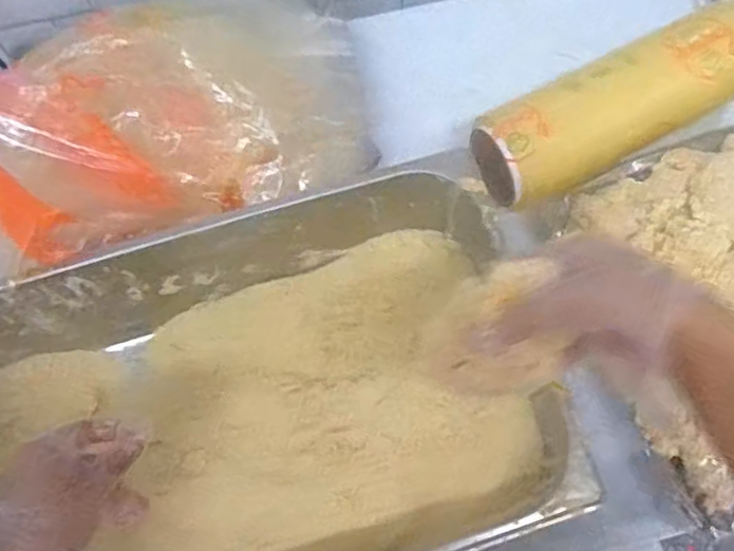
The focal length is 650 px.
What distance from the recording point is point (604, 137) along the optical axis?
0.635 meters

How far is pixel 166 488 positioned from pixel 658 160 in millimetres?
547

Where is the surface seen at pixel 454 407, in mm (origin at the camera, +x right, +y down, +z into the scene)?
(75, 114, 541)

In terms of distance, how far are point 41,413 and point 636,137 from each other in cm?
62.7

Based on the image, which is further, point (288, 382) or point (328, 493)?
point (288, 382)

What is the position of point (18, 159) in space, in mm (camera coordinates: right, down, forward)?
(-285, -92, 572)

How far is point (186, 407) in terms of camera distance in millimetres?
601

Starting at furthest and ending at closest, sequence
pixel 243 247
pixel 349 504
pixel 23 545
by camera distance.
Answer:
pixel 243 247 > pixel 349 504 > pixel 23 545

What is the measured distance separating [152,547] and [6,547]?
0.147 m

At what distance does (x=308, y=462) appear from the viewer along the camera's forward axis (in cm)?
55.7

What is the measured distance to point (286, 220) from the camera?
22.02 inches

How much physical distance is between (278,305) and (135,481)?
20.1 centimetres

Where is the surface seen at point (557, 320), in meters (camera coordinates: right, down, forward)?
(0.111, 0.026, 0.369)

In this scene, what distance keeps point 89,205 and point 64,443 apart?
0.754 ft

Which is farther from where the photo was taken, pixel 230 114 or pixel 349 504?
pixel 230 114

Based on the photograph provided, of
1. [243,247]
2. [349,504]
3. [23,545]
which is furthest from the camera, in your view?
[243,247]

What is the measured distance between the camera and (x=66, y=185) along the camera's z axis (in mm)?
595

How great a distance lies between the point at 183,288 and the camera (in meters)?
0.601

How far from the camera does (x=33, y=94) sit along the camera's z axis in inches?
22.76

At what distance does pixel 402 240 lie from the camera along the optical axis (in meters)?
0.609

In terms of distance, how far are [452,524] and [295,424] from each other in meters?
0.169

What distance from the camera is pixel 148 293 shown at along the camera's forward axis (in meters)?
0.590

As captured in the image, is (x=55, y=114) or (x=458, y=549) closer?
(x=458, y=549)
